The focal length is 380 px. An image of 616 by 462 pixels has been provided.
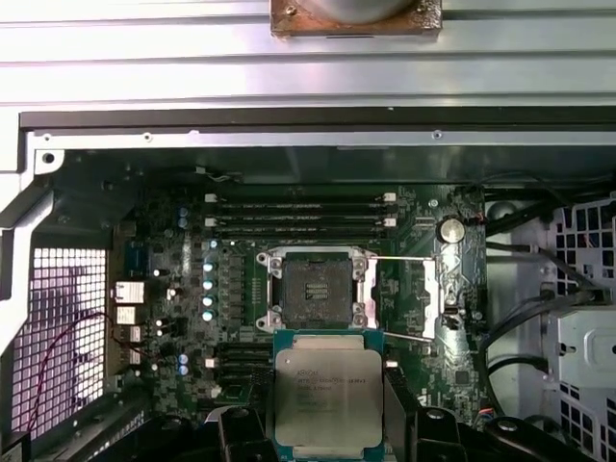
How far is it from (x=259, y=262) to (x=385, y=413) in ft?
0.654

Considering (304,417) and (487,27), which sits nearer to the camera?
(304,417)

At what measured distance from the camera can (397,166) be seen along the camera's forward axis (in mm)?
269

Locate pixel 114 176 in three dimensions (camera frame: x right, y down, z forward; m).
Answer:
(-0.128, -0.039, 0.253)

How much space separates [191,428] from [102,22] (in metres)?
0.393

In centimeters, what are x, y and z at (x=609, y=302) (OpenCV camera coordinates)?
(20.7, 4.6, 25.8)

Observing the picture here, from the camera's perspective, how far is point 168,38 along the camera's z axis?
0.355 m

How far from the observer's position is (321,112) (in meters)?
0.179

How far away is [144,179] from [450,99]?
0.893 feet

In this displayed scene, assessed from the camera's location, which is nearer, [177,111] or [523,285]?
[177,111]

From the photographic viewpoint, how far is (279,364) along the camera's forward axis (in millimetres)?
154

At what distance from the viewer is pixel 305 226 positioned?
32.6 cm

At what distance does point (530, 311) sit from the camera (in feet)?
0.857

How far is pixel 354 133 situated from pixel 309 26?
22.2 cm

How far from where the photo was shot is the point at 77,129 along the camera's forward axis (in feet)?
0.601

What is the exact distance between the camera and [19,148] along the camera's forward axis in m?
0.184

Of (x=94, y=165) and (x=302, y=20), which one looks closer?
(x=94, y=165)
